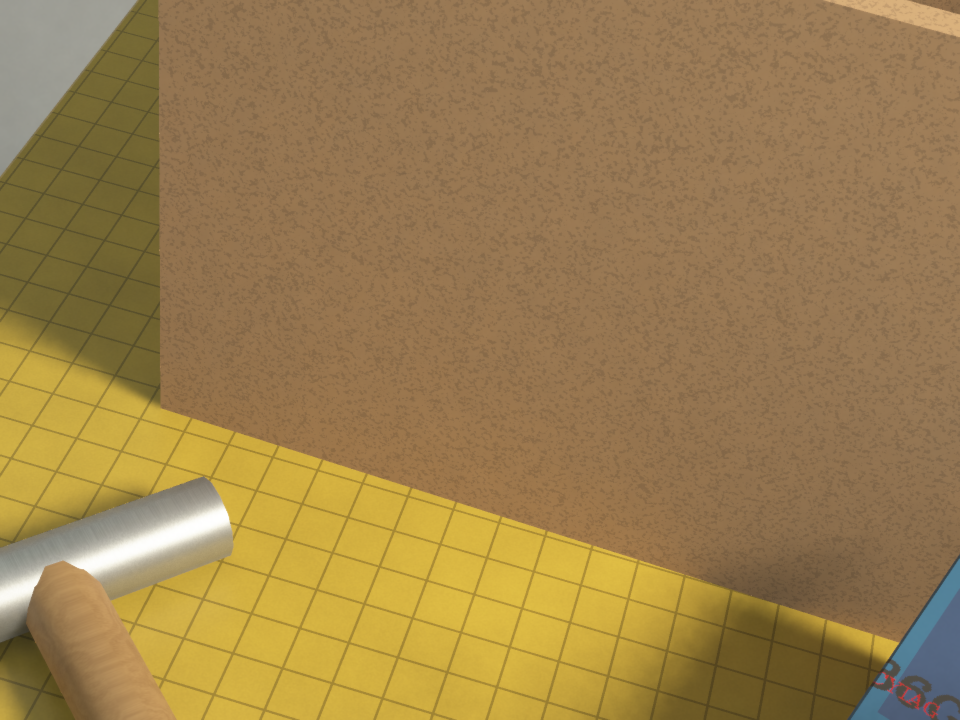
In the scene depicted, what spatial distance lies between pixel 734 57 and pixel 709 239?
5.9 cm

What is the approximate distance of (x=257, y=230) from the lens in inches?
21.04

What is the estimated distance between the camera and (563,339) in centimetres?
52.7

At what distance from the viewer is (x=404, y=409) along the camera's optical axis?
0.567 metres

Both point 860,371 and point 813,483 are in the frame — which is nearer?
point 860,371

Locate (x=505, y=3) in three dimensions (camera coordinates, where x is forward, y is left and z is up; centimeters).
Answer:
(45.5, -0.7, 9.3)

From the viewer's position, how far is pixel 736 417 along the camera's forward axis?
527 millimetres

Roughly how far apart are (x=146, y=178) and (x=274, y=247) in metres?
0.170

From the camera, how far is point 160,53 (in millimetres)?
500

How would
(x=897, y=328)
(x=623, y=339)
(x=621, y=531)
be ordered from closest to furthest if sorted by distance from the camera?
(x=897, y=328), (x=623, y=339), (x=621, y=531)

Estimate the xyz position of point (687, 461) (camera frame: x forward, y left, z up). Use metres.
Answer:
(0.545, -0.065, -0.032)

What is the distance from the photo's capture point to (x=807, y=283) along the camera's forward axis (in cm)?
48.6

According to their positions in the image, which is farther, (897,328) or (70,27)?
(70,27)

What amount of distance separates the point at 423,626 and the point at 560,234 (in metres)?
0.136

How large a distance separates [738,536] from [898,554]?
1.97 inches

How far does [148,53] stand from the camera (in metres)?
0.747

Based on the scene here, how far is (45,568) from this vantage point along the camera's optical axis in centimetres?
51.8

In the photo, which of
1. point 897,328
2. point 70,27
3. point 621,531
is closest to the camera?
point 897,328

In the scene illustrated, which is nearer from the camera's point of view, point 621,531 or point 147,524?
point 147,524

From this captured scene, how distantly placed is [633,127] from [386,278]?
0.101 metres

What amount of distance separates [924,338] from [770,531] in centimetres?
9.6

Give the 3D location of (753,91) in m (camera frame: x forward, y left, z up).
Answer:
(0.450, -0.070, 0.069)

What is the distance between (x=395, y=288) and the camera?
1.749 feet
